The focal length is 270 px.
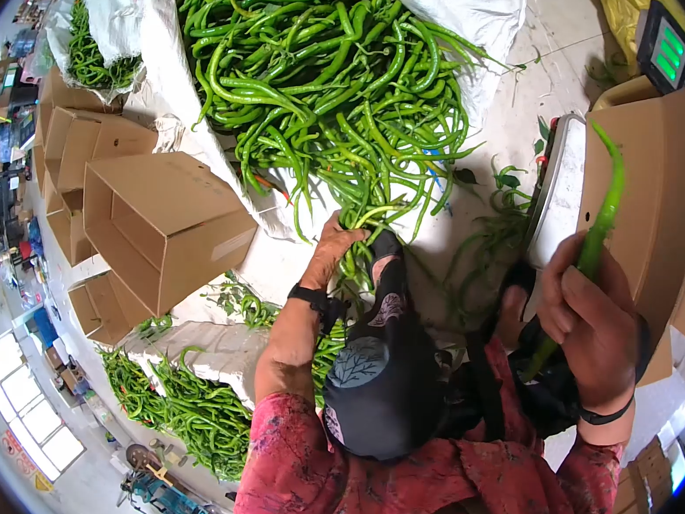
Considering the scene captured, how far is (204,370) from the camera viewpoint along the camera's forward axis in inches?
22.92

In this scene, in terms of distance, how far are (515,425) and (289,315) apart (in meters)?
0.388

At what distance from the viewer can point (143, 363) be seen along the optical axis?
0.689 meters

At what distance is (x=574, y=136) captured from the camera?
34.6 centimetres

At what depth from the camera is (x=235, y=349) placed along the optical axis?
0.645m

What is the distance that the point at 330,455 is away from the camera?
246 mm

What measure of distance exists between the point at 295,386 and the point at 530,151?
2.090 ft

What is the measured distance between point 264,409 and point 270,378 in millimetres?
48

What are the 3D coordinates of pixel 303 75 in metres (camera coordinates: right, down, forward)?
(-0.071, -0.327, 0.406)

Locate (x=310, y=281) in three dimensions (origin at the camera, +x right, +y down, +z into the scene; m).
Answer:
(-0.053, 0.041, 0.445)

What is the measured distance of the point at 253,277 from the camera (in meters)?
0.725

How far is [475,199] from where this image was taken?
526mm

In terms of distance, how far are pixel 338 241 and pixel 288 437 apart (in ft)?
1.106

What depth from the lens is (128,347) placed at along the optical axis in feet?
2.445

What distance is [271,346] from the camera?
363 millimetres

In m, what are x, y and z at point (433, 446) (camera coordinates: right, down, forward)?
(0.097, 0.206, 0.227)

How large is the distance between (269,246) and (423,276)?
39.5cm

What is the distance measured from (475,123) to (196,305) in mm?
973
